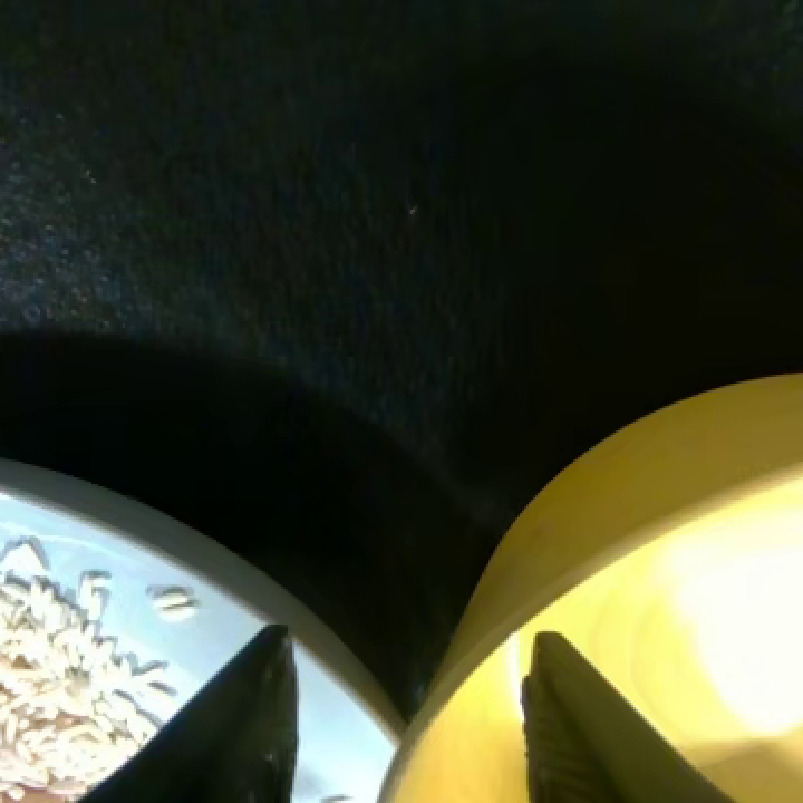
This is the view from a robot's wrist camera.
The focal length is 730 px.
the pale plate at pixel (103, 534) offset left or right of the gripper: left: 0.047 m
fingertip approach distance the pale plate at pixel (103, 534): 0.021 m
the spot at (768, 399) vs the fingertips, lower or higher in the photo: higher
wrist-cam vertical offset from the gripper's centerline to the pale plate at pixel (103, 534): up: 0.005 m
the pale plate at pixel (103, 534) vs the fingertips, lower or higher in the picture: higher
